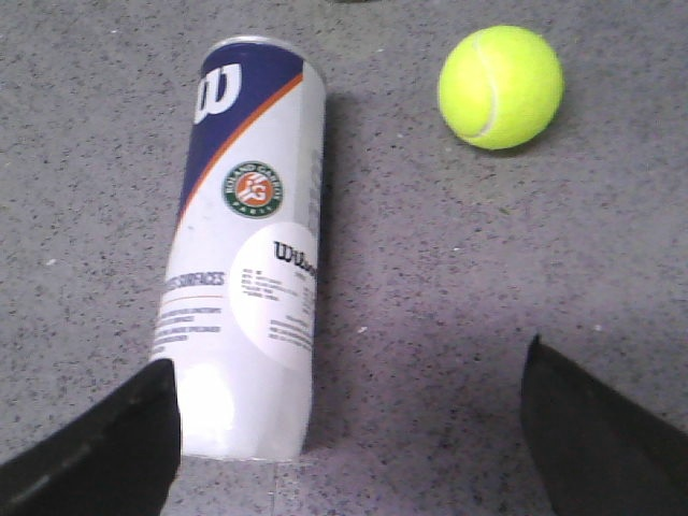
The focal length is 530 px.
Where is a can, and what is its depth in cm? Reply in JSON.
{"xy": [249, 247], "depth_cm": 22.4}
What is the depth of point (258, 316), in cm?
21.5
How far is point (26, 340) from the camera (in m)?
0.29
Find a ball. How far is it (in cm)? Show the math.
Position in the image: (499, 85)
Edges: (438, 96), (564, 78)
Span in the image = sqrt((564 - 438)^2 + (96 - 78)^2) = 127 px
Real span ≈ 6.3 cm
Distance from the camera = focal length * real span / span in the image = 530 * 6.3 / 127 = 26.3 cm
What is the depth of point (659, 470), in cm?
6.9
